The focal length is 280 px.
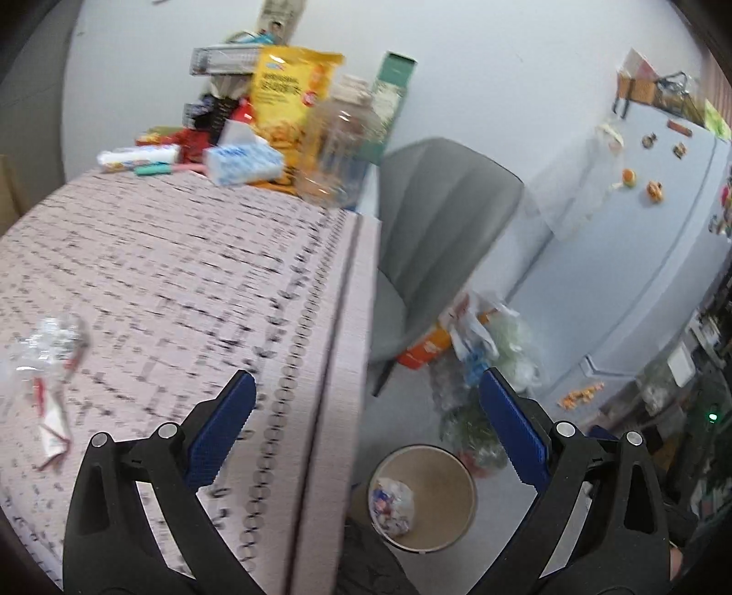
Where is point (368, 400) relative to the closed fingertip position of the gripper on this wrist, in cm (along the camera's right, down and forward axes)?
(1.2, 37.9, 90.0)

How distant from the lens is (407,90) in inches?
27.63

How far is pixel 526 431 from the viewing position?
6.9 centimetres

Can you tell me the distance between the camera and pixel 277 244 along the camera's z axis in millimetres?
351

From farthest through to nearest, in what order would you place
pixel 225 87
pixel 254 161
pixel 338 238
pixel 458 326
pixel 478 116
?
pixel 458 326 > pixel 478 116 > pixel 225 87 > pixel 254 161 > pixel 338 238

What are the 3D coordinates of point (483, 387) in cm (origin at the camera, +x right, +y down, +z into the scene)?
(5.0, 4.0, 10.7)

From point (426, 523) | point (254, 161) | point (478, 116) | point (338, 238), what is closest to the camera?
point (338, 238)

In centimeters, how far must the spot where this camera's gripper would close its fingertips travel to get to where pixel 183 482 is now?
9.6

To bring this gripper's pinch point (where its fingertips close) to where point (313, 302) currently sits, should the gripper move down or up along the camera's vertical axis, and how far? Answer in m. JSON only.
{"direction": "up", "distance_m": 0.025}

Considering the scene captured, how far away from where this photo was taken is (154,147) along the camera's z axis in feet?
1.29

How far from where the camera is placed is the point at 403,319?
767 mm

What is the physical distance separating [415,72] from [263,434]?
94.5 centimetres

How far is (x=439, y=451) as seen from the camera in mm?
522

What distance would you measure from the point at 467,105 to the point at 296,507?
0.99m

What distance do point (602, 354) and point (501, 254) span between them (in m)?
0.57

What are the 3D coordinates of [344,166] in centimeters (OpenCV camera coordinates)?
(-3.5, -21.1, 43.5)

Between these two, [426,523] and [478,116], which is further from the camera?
[478,116]

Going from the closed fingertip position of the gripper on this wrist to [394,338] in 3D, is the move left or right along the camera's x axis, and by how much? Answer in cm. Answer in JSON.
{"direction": "right", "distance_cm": 7.3}

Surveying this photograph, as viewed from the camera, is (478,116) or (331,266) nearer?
(331,266)

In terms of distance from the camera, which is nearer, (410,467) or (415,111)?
(410,467)

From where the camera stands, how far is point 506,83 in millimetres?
629

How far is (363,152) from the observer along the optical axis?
0.43m

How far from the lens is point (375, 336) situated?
0.69 m

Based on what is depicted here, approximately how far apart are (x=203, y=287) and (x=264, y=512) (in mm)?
221

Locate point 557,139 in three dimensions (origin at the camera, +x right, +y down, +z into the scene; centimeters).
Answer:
(67.3, -53.6, 70.4)

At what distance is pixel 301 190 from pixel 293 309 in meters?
0.27

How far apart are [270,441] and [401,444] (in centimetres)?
90.1
